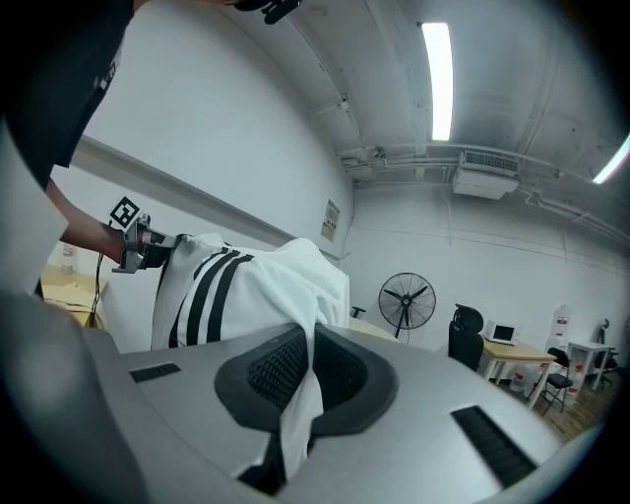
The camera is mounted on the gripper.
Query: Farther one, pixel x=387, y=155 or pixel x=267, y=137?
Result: pixel x=387, y=155
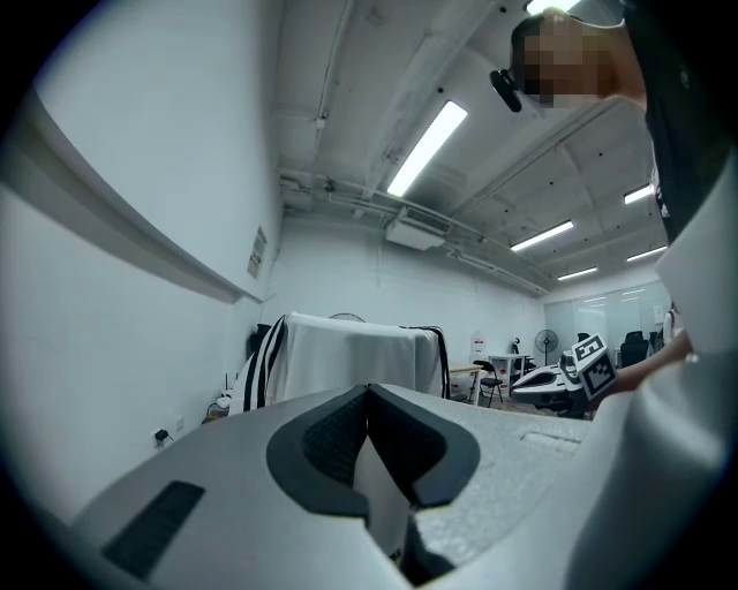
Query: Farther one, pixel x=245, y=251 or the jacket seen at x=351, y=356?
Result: pixel x=245, y=251
